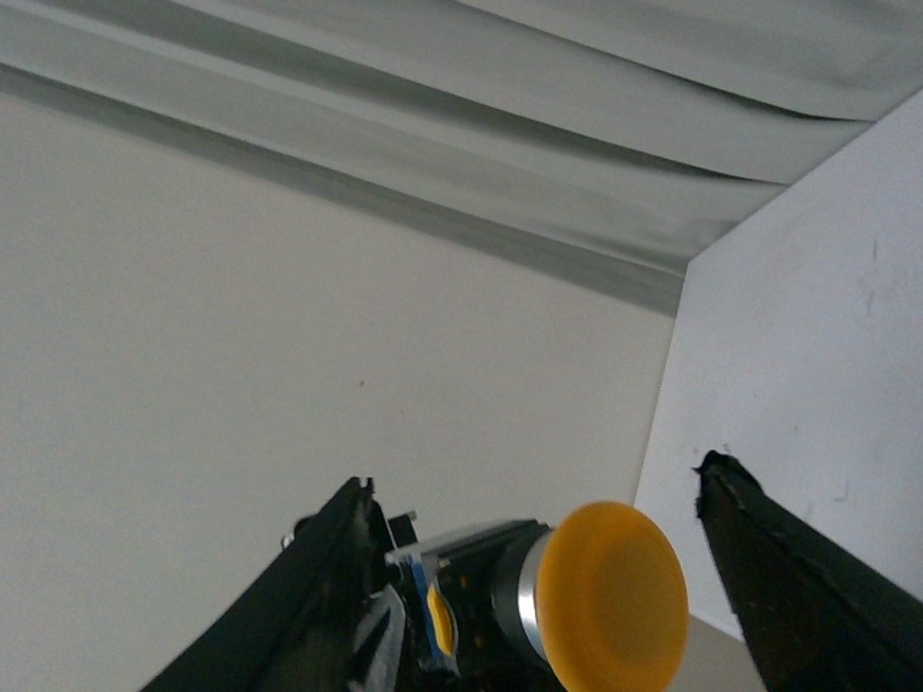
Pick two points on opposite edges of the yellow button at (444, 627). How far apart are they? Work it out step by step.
Actual size ≈ 1.4 cm
Endpoints: (433, 584), (451, 655)
Apparent size = √((451 − 433)² + (655 − 584)²) = 73 px
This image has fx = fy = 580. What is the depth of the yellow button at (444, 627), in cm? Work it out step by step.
Distance = focal length × actual size ÷ apparent size = 580 × 1.4 ÷ 73 = 11.1 cm
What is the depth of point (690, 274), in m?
0.858
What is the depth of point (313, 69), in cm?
61.4
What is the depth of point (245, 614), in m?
0.069
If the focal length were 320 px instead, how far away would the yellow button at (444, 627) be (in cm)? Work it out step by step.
Distance = focal length × actual size ÷ apparent size = 320 × 1.4 ÷ 73 = 6.1 cm
